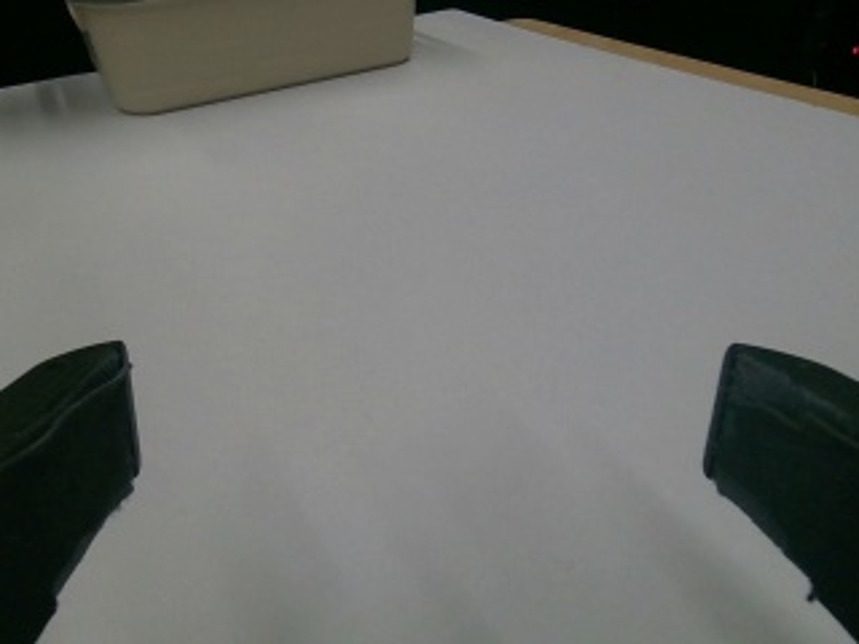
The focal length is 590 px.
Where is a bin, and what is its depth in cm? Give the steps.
Pixel: (245, 41)
Edges: (92, 57), (406, 57)
Apparent size = 406 - 92 = 314 px
Actual size ≈ 23.9 cm
Depth = focal length × actual size / apparent size = 590 × 23.9 / 314 = 44.9 cm
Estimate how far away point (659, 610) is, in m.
0.134
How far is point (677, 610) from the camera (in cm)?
13.4
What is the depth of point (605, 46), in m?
0.565
